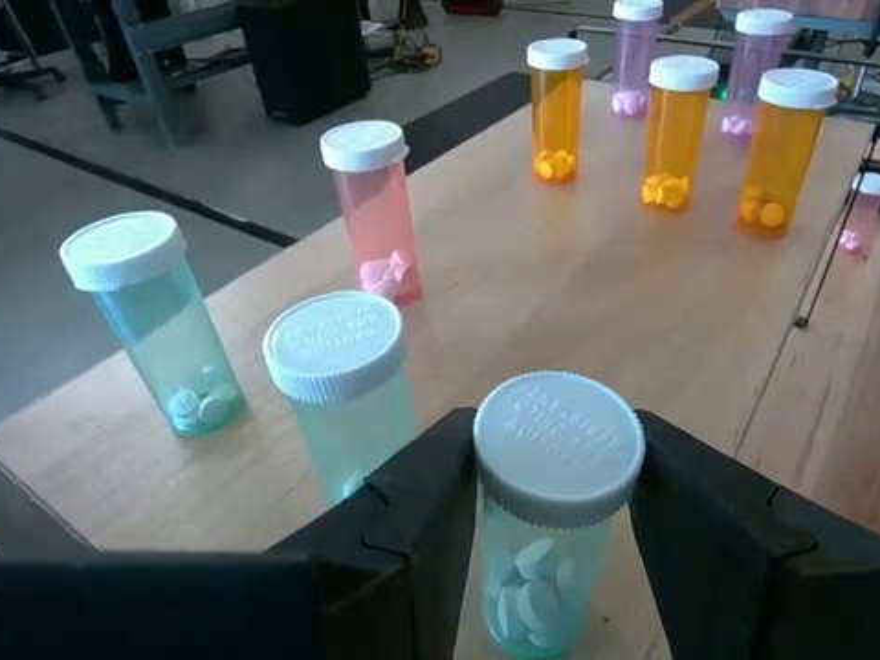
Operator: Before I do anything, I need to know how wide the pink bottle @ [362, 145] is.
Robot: 23 mm.
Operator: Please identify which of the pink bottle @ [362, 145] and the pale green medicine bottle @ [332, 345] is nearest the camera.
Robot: The pale green medicine bottle.
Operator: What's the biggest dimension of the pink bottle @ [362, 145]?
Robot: 65 mm.
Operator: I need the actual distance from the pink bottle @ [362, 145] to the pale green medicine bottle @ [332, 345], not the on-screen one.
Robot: 99 mm.
